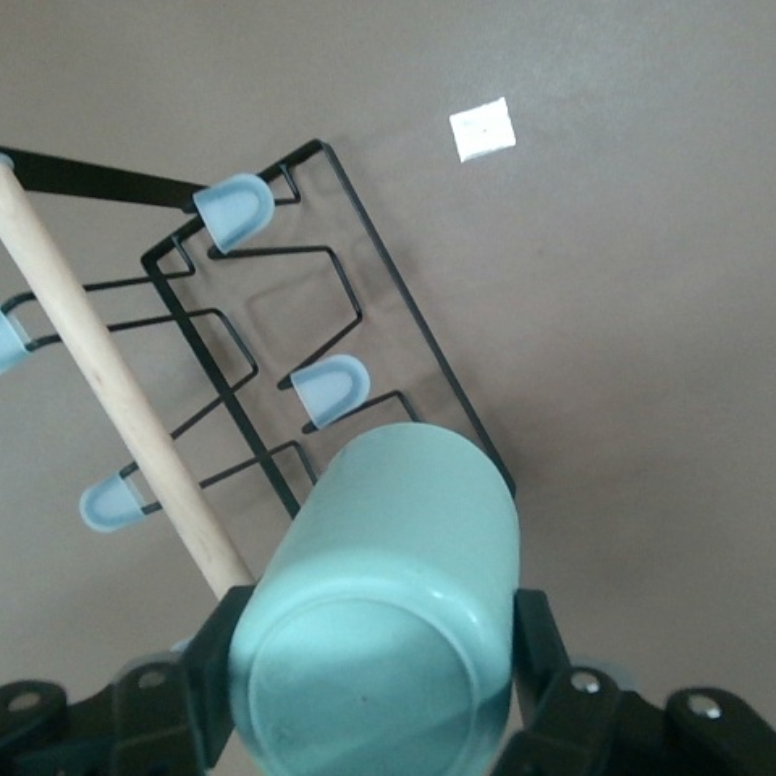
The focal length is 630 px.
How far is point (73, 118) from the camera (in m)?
0.364
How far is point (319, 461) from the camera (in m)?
0.385
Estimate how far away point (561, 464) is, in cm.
35.8
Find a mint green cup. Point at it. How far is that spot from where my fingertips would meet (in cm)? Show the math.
Where the fingertips would meet: at (391, 618), depth ~ 16.4 cm
Mint green cup: at (372, 639), depth ~ 11.3 cm
Ahead = object depth - fingertip depth = 11.3 - 16.4 = -5.1 cm
Right of the fingertips ~ 0.0 cm
Down from the fingertips ~ -1.5 cm
Distance = sqrt(ahead**2 + right**2 + down**2) = sqrt((-5.1)**2 + 0.0**2 + (-1.5)**2) = 5.3 cm
